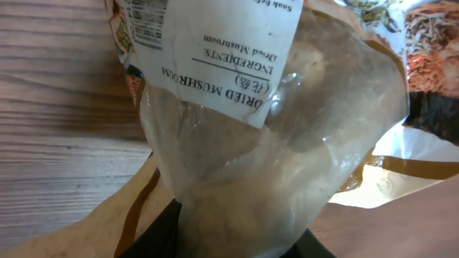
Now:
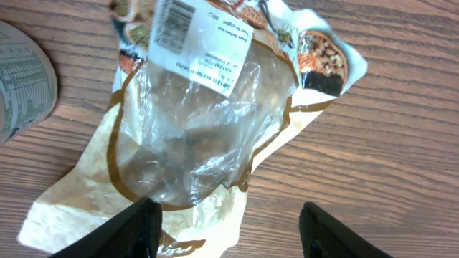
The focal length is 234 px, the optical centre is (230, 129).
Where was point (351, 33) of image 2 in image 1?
out of view
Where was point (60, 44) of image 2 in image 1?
out of view
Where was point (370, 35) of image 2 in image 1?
out of view
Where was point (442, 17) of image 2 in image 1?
out of view
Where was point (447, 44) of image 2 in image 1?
out of view
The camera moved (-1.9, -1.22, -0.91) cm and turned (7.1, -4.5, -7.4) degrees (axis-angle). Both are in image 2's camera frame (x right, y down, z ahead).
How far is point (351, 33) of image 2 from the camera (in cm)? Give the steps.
Same point in image 1: out of view, so can't triangulate
Estimated depth ≈ 16.4 cm
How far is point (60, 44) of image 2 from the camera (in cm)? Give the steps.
Same point in image 1: out of view, so can't triangulate
Estimated depth ≈ 13.8 cm
